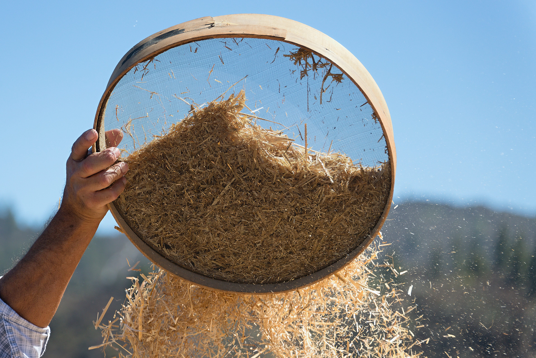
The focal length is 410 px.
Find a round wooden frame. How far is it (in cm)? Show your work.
Pixel: (252, 31)
Edge pixels: (241, 14), (271, 290)
Span in the image = sqrt((271 - 241)**2 + (290 - 14)**2) = 278 px
True span ~ 41.0 cm
Distance from the camera = focal length * true span / span in the image = 410 * 41.0 / 278 = 60.5 cm
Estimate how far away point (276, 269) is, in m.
0.750
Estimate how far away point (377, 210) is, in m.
0.704
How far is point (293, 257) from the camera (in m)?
0.737
